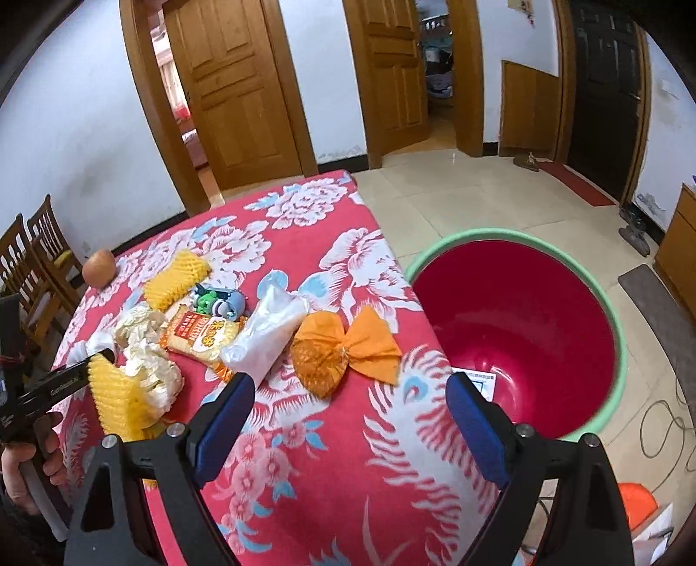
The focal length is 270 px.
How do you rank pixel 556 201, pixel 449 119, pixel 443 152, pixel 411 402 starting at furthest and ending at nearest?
pixel 449 119
pixel 443 152
pixel 556 201
pixel 411 402

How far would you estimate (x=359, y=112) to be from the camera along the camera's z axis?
1399mm

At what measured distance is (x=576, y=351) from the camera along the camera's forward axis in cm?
22.5

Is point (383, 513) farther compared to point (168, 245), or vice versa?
point (168, 245)

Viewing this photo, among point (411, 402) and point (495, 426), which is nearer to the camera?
point (495, 426)

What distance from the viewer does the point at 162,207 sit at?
150.0cm

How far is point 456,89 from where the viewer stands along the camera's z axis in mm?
1519

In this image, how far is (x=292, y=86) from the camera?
3.911 feet

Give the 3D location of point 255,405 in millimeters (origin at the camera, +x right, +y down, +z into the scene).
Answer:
(-62, 69, 162)

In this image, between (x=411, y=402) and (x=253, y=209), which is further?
(x=253, y=209)

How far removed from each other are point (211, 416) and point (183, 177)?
1.94 metres

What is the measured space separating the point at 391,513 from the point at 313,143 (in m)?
1.83

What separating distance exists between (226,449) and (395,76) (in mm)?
2366

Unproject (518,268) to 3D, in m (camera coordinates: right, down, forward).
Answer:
(0.204, -0.041, 0.274)

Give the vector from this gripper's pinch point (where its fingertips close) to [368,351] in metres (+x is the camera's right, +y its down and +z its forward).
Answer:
(0.011, -0.007, 0.035)

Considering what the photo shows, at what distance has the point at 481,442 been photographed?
0.07 meters

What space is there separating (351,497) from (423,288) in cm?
22.1

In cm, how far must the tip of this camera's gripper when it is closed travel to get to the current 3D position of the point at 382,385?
4.0

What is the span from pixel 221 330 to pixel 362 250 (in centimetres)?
14.6

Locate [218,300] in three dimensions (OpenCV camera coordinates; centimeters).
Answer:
(-11.2, -0.2, 21.0)

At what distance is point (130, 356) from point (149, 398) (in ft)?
0.11

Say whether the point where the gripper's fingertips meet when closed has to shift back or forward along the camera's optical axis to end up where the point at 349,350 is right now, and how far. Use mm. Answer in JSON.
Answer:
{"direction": "forward", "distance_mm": 35}

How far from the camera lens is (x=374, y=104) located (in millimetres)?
1376

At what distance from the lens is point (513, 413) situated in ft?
1.12

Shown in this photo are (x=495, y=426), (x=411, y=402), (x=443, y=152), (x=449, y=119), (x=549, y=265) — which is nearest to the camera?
(x=495, y=426)

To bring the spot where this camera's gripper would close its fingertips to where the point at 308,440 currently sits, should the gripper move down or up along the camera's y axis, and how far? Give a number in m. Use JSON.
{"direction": "down", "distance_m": 0.046}

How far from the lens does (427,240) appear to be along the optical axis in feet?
3.67
